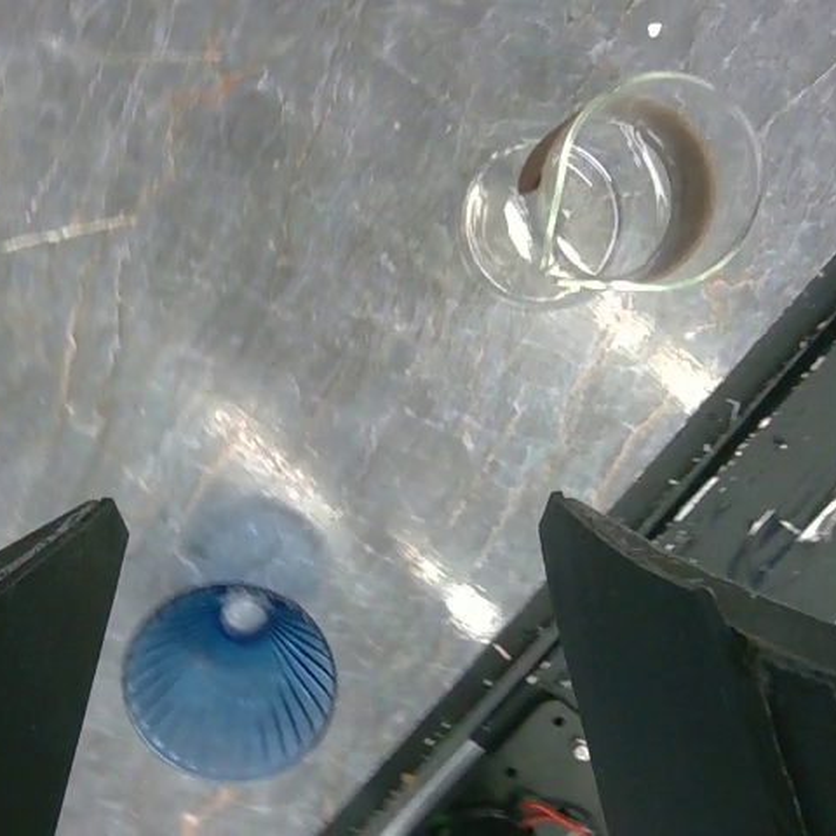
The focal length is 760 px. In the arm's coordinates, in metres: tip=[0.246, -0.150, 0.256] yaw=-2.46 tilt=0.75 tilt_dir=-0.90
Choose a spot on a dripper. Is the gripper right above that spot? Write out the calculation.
Dripper: at (230, 690)
Spot straight below the gripper: (328, 394)
Error right in the picture ≈ -0.044 m
Error up in the picture ≈ -0.128 m
Picture right, in the arm's axes = (cos(yaw), sin(yaw)) = (cos(-2.46), sin(-2.46)) = (-0.777, -0.630)
Picture up, in the arm's axes = (-sin(yaw), cos(yaw)) = (0.630, -0.777)
Move = error right × picture right + error up × picture up = -0.044 × (-0.777, -0.630) + (-0.128) × (0.630, -0.777) = (-0.046, 0.127) m
Goal = tip + move = (0.246, -0.150) + (-0.046, 0.127) = (0.200, -0.023) m
Distance to move = √((-0.046)² + 0.127²) = 0.135 m
Lined up (within 0.02 m)? 0.135 ≥ 0.02, so no
